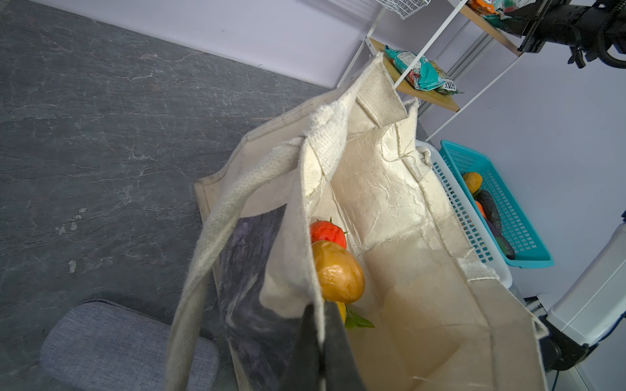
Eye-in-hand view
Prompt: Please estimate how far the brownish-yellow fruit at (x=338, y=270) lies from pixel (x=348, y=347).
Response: Estimated: 6.9in.

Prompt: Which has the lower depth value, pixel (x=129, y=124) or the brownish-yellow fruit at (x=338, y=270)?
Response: The brownish-yellow fruit at (x=338, y=270) is the nearer one.

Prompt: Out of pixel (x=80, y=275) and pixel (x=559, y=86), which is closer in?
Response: Pixel (x=80, y=275) is closer.

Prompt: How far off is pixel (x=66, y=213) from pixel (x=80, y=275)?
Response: 3.1in

